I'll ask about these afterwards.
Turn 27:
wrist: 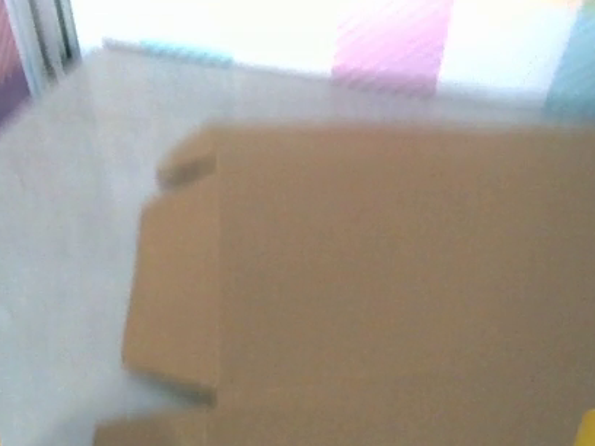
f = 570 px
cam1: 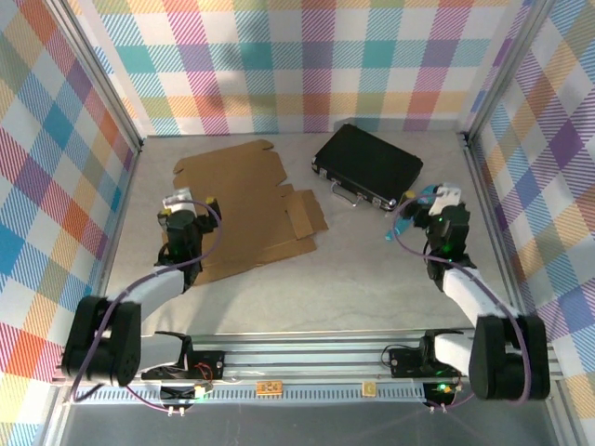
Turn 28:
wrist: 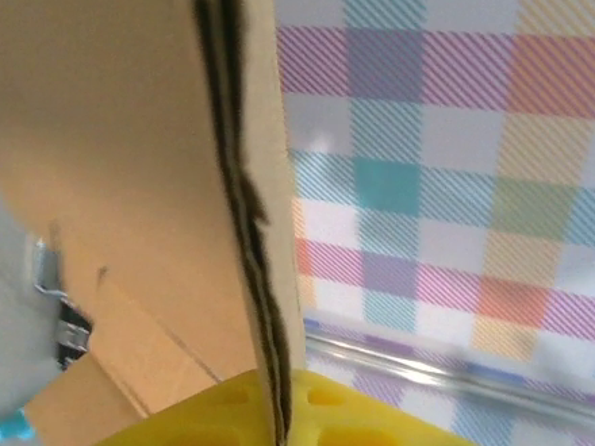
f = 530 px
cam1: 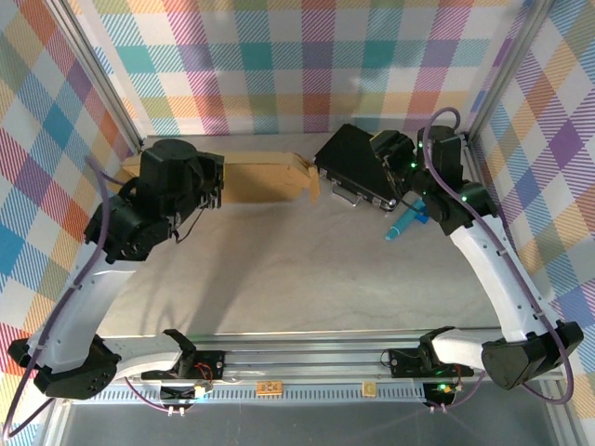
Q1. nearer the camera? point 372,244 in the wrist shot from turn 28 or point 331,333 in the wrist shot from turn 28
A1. Point 372,244 in the wrist shot from turn 28.

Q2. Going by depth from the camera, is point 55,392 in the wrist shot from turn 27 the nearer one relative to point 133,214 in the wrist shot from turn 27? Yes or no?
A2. Yes.

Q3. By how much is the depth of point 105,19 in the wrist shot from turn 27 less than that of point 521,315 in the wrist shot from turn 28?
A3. 0.277 m.

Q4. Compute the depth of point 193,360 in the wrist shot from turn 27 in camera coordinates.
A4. 0.273 m.

